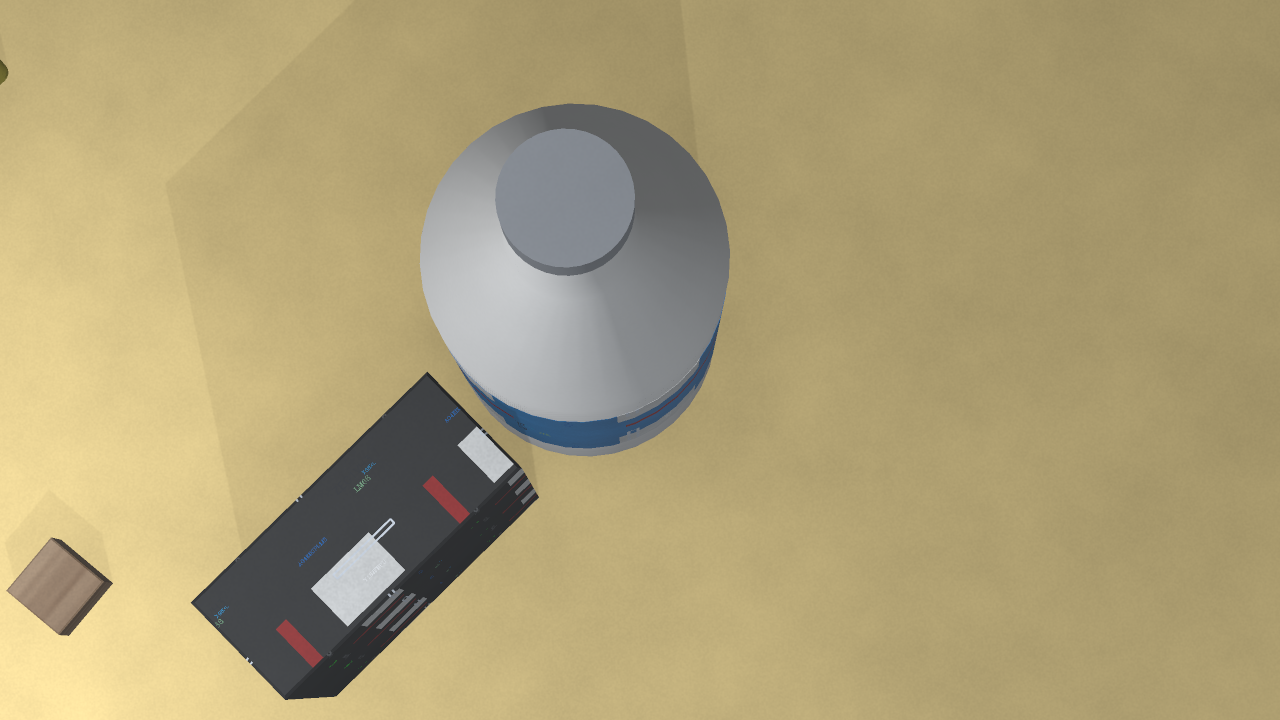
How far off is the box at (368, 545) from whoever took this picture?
Around 94.6 centimeters.
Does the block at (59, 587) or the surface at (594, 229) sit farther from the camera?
The block at (59, 587) is further.
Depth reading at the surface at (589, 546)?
Around 110.4 centimeters.
